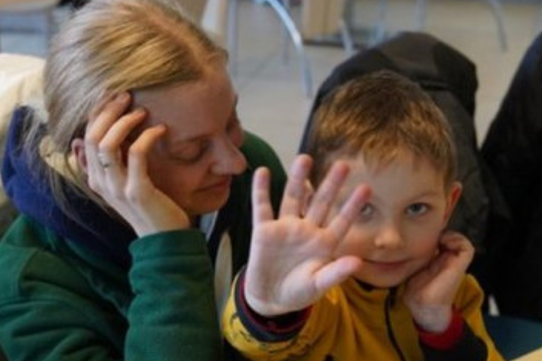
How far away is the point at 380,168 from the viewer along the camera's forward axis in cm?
103

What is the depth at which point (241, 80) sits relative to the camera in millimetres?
4874

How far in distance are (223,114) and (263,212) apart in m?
0.22

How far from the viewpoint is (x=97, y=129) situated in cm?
100

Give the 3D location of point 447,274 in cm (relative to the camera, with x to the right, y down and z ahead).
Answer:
(18, 9, 104)

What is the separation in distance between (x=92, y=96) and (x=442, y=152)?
36 cm

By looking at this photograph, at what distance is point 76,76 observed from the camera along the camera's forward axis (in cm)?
107

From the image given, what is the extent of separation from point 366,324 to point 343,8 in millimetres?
3856

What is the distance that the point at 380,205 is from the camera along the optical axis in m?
1.04

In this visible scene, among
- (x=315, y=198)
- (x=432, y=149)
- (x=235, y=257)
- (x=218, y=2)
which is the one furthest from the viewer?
(x=218, y=2)

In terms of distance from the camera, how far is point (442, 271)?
1.05 metres

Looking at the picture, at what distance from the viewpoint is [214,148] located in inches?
42.6

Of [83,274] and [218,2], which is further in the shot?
[218,2]

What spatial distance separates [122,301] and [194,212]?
13 cm

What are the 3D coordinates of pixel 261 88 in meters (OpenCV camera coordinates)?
(-0.04, -0.42, 4.74)

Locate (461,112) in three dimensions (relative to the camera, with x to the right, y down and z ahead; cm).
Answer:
(32, -11, 172)

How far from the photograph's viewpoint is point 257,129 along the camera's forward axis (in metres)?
4.20

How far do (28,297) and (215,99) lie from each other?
0.93 feet

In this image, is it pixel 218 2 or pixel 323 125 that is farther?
pixel 218 2

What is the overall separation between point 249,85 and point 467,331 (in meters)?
3.78

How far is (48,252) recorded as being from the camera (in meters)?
1.12

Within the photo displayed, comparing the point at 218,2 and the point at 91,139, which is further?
the point at 218,2

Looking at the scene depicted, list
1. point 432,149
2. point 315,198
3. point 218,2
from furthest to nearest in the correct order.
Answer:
point 218,2 > point 432,149 > point 315,198
